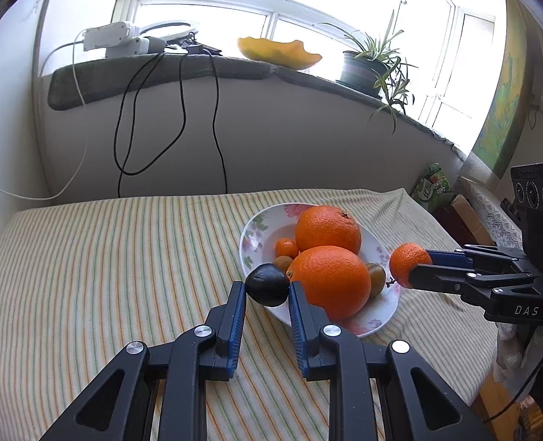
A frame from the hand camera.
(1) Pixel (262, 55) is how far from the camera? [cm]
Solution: 36.4 centimeters
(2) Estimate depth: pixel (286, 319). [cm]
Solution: 15.7 centimeters
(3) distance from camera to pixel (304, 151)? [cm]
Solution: 50.4 centimeters
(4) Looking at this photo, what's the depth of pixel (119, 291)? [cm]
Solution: 16.6 centimeters
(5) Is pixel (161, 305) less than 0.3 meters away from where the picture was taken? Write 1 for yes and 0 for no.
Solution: 1
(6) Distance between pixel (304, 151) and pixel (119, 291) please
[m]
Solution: 0.459 meters
